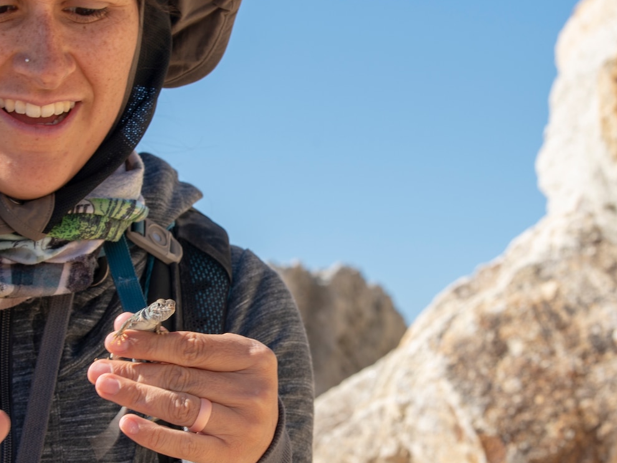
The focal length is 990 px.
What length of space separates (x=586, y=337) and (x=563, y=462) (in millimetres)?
428

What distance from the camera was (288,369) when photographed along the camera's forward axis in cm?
198

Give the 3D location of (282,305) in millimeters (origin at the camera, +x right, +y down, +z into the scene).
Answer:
(-54, 152, 2039)

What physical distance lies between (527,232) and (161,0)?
207 cm

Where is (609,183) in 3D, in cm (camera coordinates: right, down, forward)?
(107, -17, 354)

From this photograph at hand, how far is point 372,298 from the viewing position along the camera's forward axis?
7.63 metres

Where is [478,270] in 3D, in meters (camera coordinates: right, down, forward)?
(0.62, 0.14, 3.62)

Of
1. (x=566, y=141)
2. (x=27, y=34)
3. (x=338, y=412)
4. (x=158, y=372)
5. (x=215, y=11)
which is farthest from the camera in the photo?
(x=566, y=141)

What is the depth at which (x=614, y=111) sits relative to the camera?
3408mm

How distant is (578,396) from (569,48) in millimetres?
3191

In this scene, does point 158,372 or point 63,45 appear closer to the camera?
point 158,372

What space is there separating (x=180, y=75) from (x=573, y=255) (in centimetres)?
169

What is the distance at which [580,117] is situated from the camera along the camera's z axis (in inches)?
183

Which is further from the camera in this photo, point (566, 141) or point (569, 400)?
point (566, 141)

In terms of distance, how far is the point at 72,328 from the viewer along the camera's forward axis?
1888 millimetres

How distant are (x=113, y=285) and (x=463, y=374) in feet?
4.70

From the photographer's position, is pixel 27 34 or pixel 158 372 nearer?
pixel 158 372

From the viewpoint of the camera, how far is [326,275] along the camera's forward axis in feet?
24.6

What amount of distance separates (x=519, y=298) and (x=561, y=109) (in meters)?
1.94

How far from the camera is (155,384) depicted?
1.39 meters

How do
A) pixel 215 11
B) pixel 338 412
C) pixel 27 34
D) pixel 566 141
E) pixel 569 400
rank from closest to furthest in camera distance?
pixel 27 34
pixel 215 11
pixel 569 400
pixel 338 412
pixel 566 141

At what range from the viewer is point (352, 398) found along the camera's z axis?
3606 millimetres

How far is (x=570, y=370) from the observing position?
9.82 feet
